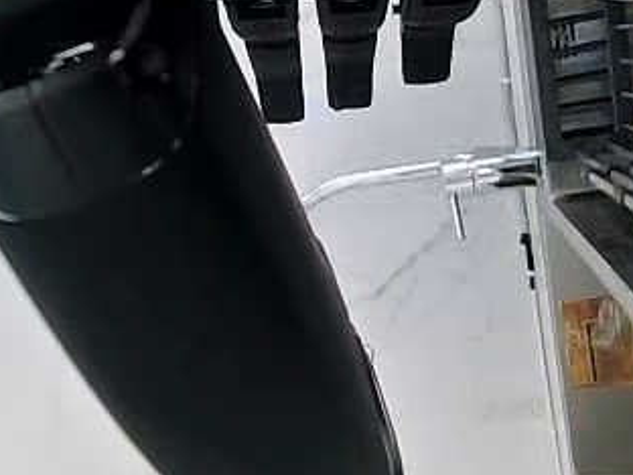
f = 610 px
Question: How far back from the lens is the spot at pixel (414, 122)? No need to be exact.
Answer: The depth is 75 centimeters.

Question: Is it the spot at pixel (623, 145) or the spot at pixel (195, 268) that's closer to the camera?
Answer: The spot at pixel (195, 268) is the nearer one.

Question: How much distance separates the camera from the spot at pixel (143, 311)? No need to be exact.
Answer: Looks like 7 centimeters.

